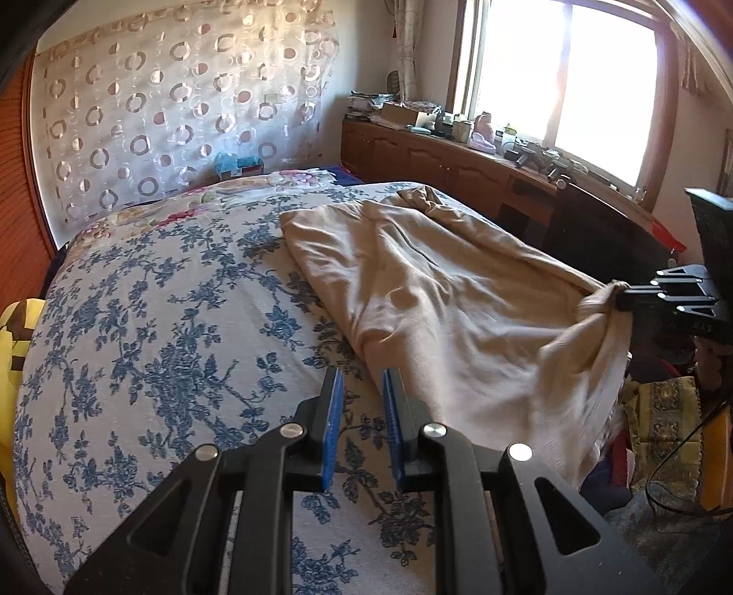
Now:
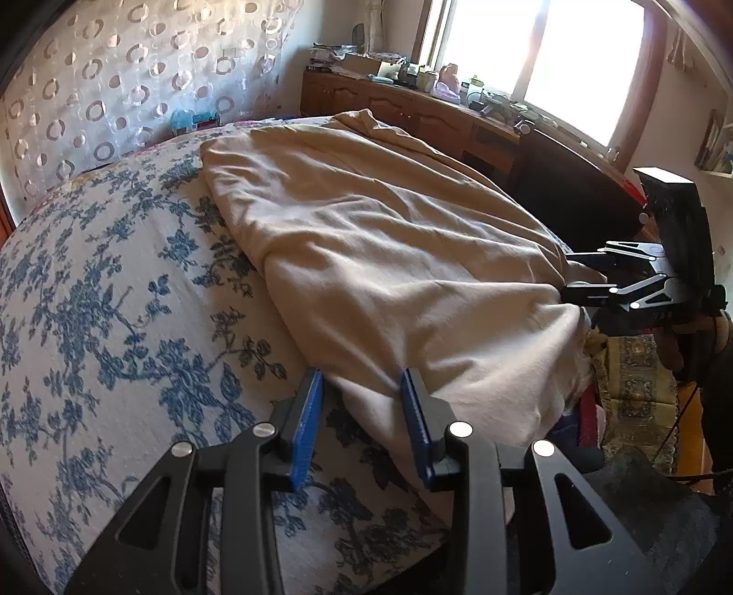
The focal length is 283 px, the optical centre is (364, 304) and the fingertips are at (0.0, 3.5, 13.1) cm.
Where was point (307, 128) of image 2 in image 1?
[378, 207]
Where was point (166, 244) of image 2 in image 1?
[267, 320]
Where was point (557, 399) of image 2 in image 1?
[594, 447]
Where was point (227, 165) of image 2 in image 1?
[312, 242]
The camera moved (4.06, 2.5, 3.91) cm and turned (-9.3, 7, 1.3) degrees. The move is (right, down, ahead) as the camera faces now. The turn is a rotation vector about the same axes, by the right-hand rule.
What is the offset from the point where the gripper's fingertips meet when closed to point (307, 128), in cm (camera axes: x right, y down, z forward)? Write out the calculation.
Match in image 1: (378, 207)
Lens distortion: too large to triangulate
Depth ≈ 24.5 cm
Right of the camera ≈ -5.9 cm
Down from the camera ≈ -18.1 cm
From the fingertips = (right, down, depth) - fingertips = (-5.9, -18.1, 24.5) - (0.0, 3.5, 13.1) = (-5.9, -21.6, 11.4) cm
Between the fingers? no
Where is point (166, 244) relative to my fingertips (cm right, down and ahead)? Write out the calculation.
Match in image 1: (267, 320)
Lens distortion: too large to triangulate
Depth ≈ 16.7 cm
Right of the camera ≈ -14.5 cm
Down from the camera ≈ -4.5 cm
From the fingertips = (right, down, depth) - fingertips = (-14.5, -4.5, 16.7) - (0.0, 3.5, 13.1) = (-14.5, -8.0, 3.6) cm
Between the fingers? no
